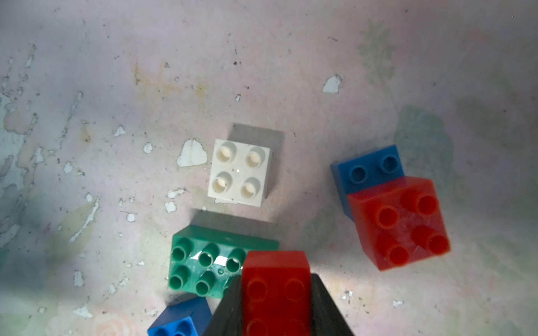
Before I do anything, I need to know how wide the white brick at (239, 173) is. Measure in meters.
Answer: Edge to edge, the white brick at (239, 173) spans 0.032 m.
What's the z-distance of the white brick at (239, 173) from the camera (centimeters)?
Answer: Relative to the camera, the white brick at (239, 173) sits at a depth of 10.8 cm.
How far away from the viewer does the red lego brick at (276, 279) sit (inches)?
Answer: In this image, the depth of the red lego brick at (276, 279) is roughly 3.3 in.
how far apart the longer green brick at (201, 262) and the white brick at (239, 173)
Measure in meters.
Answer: Going straight from the longer green brick at (201, 262) to the white brick at (239, 173) covers 0.054 m.
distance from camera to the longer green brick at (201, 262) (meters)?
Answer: The depth of the longer green brick at (201, 262) is 0.111 m.
